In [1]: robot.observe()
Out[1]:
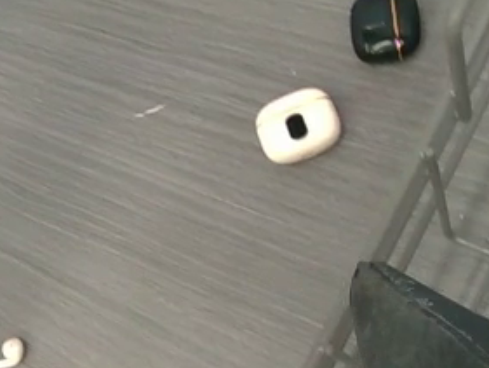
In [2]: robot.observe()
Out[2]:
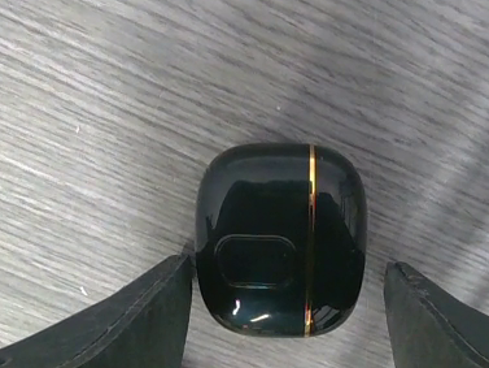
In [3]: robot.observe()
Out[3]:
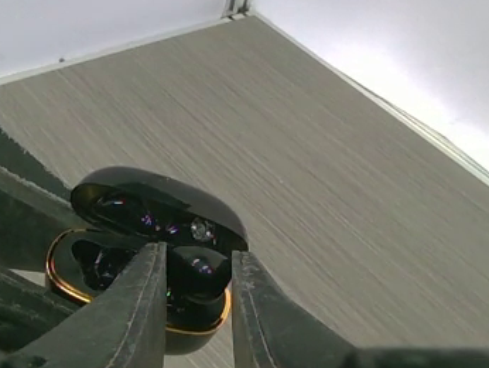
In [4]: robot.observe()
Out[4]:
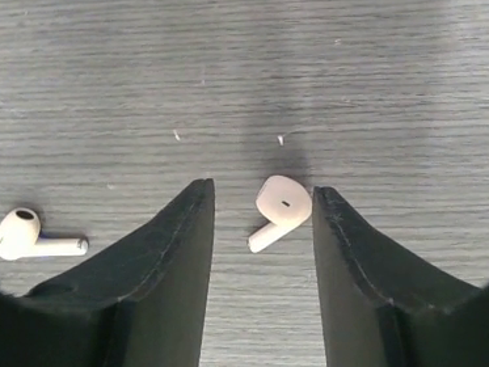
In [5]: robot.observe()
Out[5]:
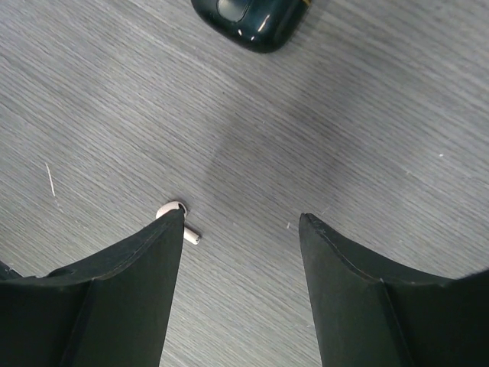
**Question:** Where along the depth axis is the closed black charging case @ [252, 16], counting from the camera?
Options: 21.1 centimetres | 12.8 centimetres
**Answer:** 12.8 centimetres

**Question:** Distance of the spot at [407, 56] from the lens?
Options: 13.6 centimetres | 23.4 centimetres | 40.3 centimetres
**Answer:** 13.6 centimetres

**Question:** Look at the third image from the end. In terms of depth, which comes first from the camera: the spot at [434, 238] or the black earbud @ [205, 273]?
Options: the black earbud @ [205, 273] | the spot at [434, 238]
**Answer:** the black earbud @ [205, 273]

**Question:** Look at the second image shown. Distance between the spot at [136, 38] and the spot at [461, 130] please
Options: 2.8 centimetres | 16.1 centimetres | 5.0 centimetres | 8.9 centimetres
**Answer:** 8.9 centimetres

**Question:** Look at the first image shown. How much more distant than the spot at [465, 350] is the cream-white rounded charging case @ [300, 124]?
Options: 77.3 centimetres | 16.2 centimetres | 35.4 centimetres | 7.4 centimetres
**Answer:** 35.4 centimetres

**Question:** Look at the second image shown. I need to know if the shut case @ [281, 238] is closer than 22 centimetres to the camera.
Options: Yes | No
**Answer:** Yes

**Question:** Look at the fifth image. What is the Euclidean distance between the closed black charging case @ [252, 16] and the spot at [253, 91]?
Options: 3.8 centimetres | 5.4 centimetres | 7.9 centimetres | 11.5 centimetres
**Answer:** 3.8 centimetres

